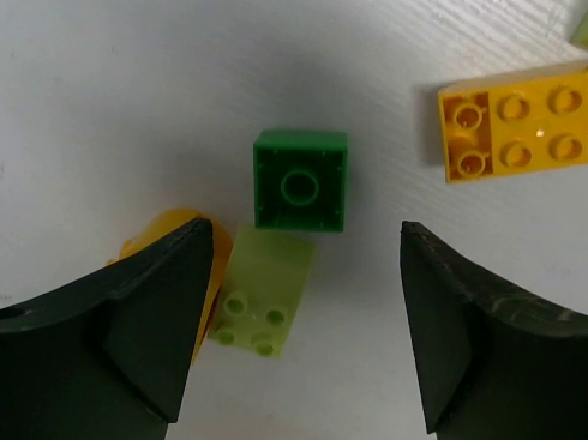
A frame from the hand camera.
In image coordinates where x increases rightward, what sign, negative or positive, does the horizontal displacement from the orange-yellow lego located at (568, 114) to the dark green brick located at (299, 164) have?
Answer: Negative.
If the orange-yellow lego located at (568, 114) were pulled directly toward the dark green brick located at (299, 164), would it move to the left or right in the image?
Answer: Left.
